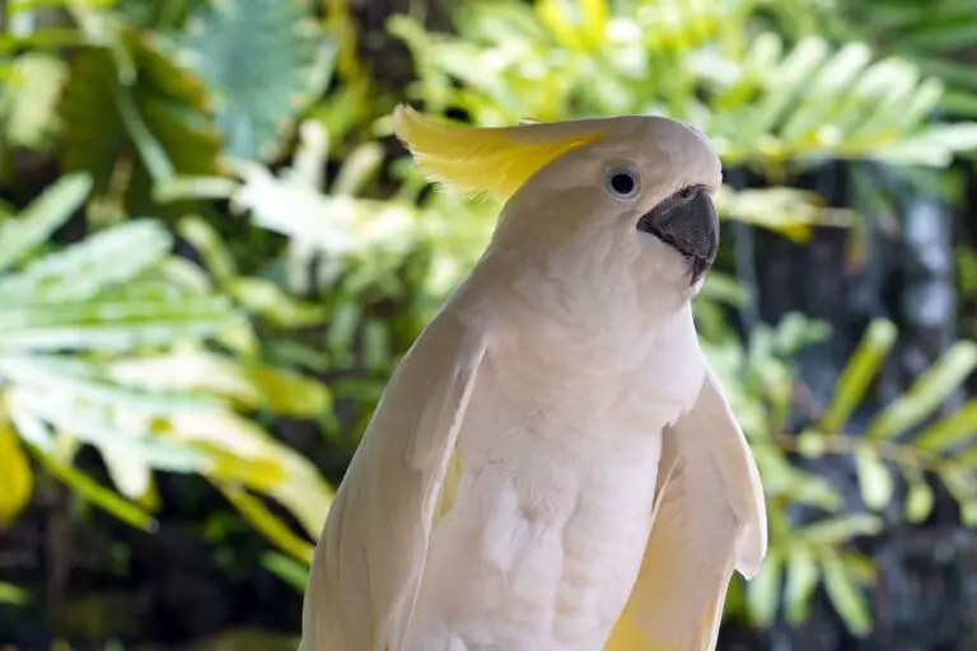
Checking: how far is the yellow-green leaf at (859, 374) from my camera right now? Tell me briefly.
Somewhere near 1146 mm.
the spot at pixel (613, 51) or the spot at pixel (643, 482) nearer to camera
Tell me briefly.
Going with the spot at pixel (643, 482).
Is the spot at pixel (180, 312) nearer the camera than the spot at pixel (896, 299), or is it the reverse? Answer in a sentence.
The closer one is the spot at pixel (180, 312).
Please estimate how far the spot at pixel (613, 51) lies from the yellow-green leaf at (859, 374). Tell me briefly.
Just about 303 mm.
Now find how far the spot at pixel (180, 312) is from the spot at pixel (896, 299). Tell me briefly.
751 mm
